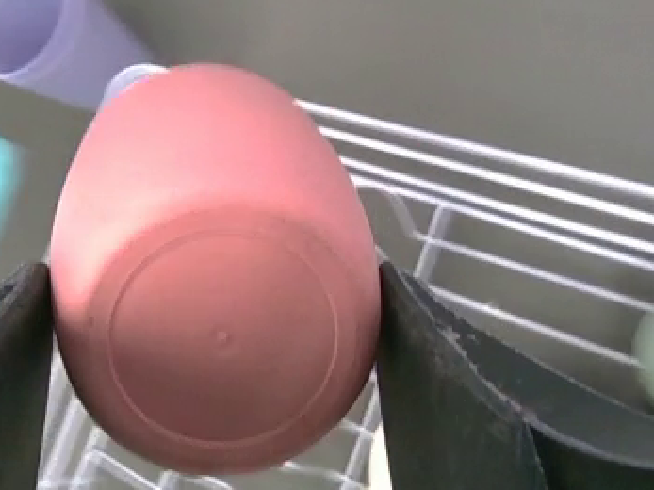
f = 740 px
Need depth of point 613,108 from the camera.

452 mm

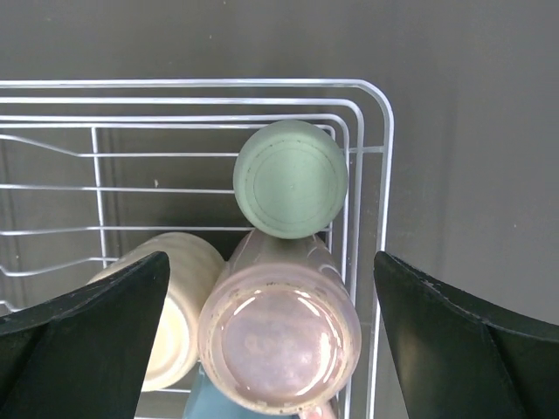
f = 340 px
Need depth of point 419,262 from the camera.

296 mm

